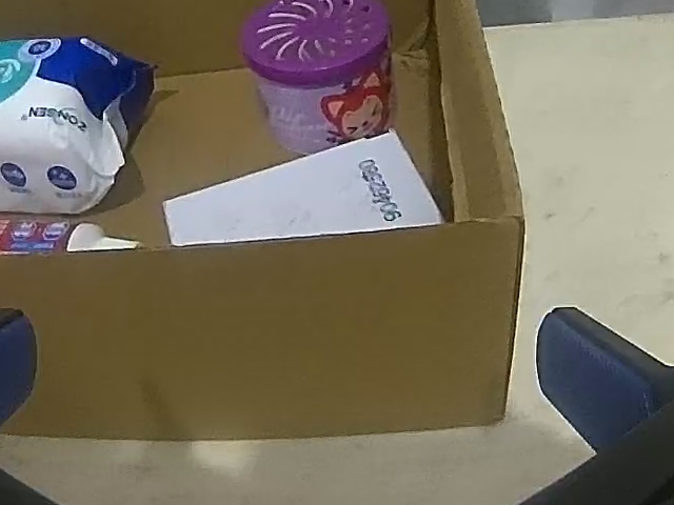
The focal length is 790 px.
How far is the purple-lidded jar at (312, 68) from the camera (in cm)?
37.2
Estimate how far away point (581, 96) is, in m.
0.404
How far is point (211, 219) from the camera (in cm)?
31.8
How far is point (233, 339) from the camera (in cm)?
24.5
